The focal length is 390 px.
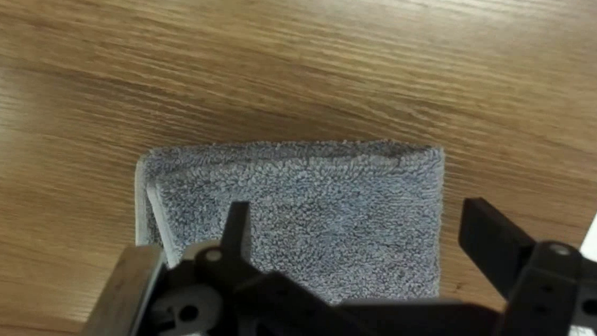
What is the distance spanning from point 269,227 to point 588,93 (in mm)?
216

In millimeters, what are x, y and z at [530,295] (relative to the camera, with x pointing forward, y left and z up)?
(89, -53, -29)

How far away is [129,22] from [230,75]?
65 mm

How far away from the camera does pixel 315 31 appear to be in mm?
235

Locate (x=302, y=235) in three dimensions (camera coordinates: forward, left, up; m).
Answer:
(0.242, -0.003, -0.042)

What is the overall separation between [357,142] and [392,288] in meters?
0.097

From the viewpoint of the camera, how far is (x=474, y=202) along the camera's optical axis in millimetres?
152

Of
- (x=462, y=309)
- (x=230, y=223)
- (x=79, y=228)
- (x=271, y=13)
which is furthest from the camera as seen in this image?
(x=79, y=228)

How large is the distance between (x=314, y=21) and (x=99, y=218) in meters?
0.190

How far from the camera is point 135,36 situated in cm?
23.2

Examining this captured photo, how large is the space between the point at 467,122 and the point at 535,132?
4.5 cm

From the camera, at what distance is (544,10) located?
231 mm

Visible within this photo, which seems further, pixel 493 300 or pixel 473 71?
pixel 493 300

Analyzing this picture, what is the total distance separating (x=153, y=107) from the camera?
24.3 cm

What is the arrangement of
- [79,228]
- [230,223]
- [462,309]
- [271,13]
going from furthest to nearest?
[79,228], [271,13], [230,223], [462,309]

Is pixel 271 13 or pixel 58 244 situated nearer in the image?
pixel 271 13

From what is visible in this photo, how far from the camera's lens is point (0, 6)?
0.223m

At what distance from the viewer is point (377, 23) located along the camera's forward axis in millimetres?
234

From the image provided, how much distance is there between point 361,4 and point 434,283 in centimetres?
17.8

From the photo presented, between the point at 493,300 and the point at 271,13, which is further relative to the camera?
the point at 493,300

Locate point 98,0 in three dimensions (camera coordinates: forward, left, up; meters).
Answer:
(0.225, 0.115, 0.097)

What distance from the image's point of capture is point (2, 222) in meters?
0.262

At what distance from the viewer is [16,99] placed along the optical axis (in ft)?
0.785
